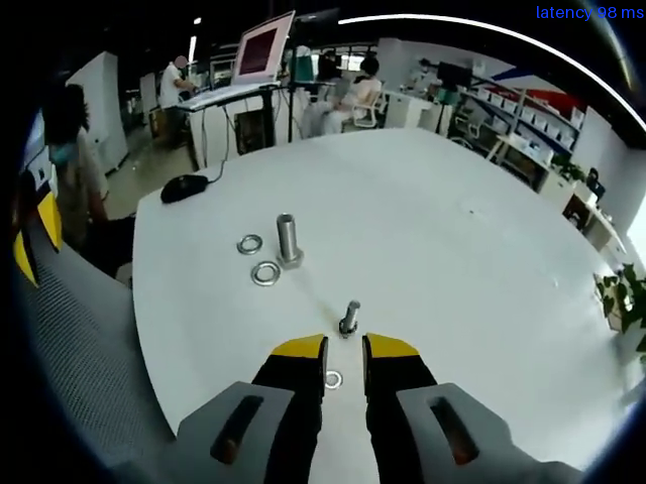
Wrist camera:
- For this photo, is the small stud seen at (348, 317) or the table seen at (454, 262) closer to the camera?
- The small stud.
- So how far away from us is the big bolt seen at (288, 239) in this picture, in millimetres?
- Approximately 226 mm.
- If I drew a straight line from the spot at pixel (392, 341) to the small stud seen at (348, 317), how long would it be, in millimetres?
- Approximately 83 mm.
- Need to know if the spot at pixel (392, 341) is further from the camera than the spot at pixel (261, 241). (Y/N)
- N.
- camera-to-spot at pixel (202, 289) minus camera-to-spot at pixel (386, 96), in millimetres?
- Approximately -2585 mm.
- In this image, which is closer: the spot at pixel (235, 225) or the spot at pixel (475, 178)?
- The spot at pixel (235, 225).
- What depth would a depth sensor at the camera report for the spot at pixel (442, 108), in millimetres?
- Approximately 2879 mm.
